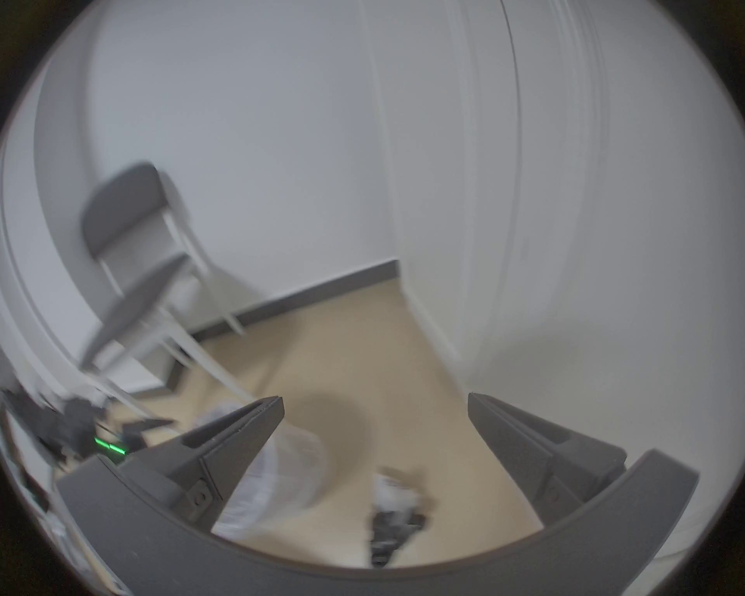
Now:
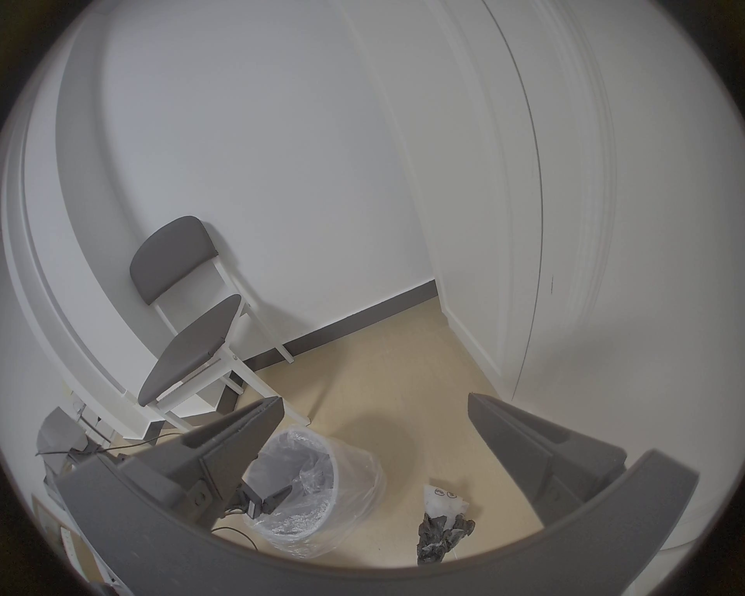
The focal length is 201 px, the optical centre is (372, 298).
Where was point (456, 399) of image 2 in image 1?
[410, 383]
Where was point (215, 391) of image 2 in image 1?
[161, 362]
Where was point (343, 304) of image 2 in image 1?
[299, 275]
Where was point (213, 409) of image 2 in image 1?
[160, 382]
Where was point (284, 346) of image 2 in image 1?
[233, 315]
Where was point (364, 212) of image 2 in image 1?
[333, 176]
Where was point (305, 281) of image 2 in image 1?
[260, 244]
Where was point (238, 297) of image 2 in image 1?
[185, 256]
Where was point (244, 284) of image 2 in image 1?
[194, 243]
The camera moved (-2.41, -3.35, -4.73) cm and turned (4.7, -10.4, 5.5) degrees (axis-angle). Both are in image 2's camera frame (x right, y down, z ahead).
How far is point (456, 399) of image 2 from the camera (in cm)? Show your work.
Same point in image 1: (410, 383)
Lens distortion: too large to triangulate
Estimated depth ≈ 53.1 cm
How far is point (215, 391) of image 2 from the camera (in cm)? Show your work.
Same point in image 1: (161, 362)
Lens distortion: too large to triangulate
Estimated depth ≈ 72.8 cm
